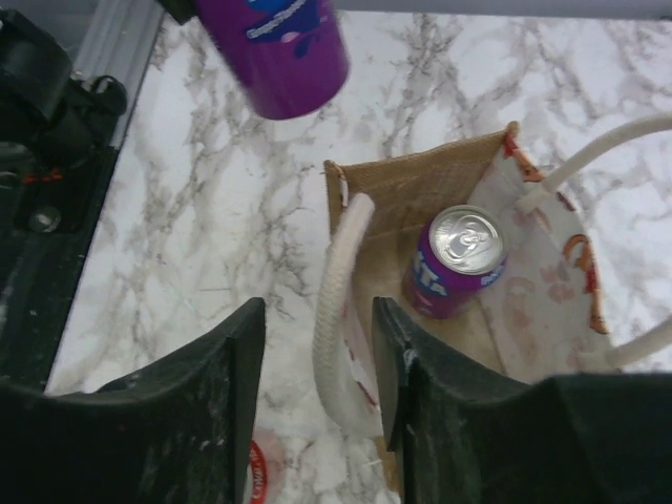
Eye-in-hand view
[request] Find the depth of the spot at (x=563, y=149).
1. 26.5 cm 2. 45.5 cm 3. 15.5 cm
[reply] 2
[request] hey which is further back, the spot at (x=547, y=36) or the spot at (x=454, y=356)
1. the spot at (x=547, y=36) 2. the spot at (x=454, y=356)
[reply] 1
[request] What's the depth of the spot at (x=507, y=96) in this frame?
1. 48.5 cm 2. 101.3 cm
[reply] 1
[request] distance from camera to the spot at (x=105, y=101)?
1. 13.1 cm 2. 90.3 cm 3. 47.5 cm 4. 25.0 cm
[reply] 3
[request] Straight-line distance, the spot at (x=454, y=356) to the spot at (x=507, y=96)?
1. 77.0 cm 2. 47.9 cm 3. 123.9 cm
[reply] 2
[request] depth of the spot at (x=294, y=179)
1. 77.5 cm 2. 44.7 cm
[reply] 2
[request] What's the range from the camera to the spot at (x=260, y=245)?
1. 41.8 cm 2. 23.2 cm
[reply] 1
